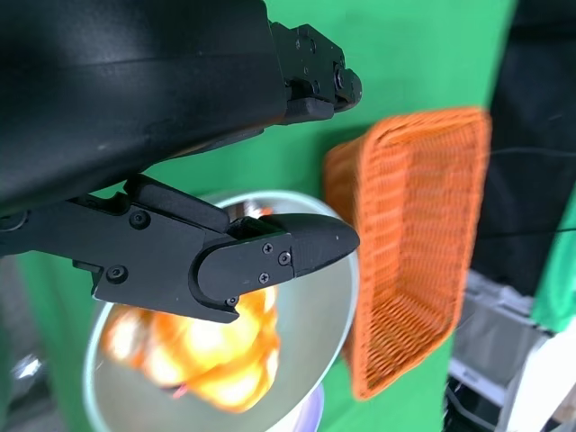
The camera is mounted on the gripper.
<question>Nearer to camera: point (73, 84), or point (272, 139)?</question>
<answer>Point (73, 84).</answer>
<question>Would you say point (259, 76) is behind point (100, 56), depth-wise, from the camera's view? Answer yes or no.</question>
<answer>Yes.</answer>
<question>please estimate depth for point (102, 68)
Use cm. A rough figure will do.</question>
<answer>6cm.</answer>
<question>Length of the straight line joining point (100, 56) and point (272, 139)? Use cm. A rough figure will do.</question>
<answer>26cm.</answer>
<question>Can you tell me which is farther away, point (284, 139) or point (455, 256)?</question>
<answer>Point (455, 256).</answer>
